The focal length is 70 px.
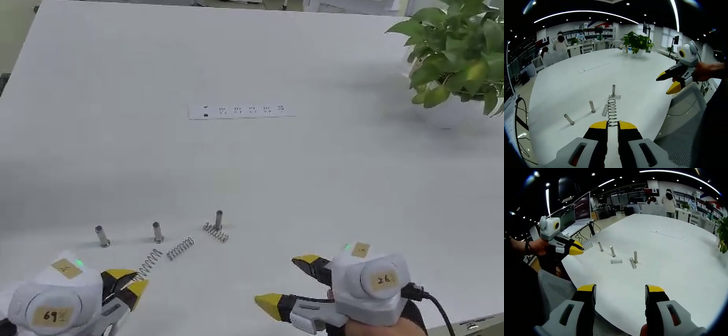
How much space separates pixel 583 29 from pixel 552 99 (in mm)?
5922

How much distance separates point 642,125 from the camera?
22.1cm

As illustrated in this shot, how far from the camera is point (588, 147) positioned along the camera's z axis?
0.04 metres

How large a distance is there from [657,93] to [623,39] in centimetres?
75.7

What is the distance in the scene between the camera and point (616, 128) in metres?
0.22

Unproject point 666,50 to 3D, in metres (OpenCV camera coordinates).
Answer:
(3.030, -2.174, 3.140)

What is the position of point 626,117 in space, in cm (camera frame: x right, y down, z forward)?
(4.2, 10.8, 25.1)

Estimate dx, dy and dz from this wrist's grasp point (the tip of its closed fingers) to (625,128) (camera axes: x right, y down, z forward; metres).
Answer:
(0.010, -0.009, -0.036)

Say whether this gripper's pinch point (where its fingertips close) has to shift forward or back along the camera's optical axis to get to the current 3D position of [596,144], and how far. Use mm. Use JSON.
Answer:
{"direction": "back", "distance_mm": 66}

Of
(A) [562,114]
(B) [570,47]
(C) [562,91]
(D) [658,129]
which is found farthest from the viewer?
(B) [570,47]

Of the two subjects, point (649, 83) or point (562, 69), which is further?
point (562, 69)

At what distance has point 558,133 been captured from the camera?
16.8 cm

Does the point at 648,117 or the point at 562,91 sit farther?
the point at 562,91

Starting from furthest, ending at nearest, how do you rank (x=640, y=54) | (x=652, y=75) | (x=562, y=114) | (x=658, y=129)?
(x=640, y=54) → (x=652, y=75) → (x=562, y=114) → (x=658, y=129)

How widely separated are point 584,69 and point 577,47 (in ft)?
8.30

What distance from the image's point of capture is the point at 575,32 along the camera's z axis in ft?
11.96

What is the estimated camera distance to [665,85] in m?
0.41

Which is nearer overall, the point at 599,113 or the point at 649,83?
the point at 599,113

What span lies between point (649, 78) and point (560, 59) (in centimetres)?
127.6

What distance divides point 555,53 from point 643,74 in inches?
50.46

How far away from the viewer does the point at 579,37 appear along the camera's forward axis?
3.18m

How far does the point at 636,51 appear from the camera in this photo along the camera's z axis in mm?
769

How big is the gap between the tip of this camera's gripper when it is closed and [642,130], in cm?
15.5

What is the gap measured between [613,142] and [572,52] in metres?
3.05

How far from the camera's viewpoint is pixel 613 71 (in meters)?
0.53

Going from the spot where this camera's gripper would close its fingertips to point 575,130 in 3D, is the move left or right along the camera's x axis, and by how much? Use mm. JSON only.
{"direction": "left", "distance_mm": 135}

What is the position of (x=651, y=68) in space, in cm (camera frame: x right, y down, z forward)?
(35.3, -17.9, 61.9)
